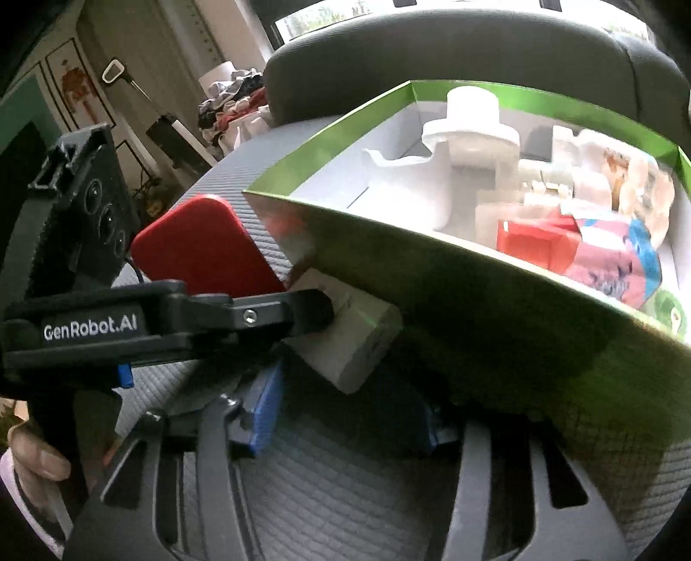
Measure the spot at (313, 394) to the spot at (451, 227), straight line. [m] Number only.
0.123
In this picture, how far from the camera is the spot at (462, 149) in m? Number only.
0.127
Which has more distance from the camera: the spot at (210, 265) or the spot at (284, 140)?
spot at (284, 140)
Quick one: how much further out is the spot at (451, 227) than the spot at (313, 394) in m? Number only.
0.028
Does the spot at (252, 263) fall at a range of less than 0.2 m from the camera?
Yes.
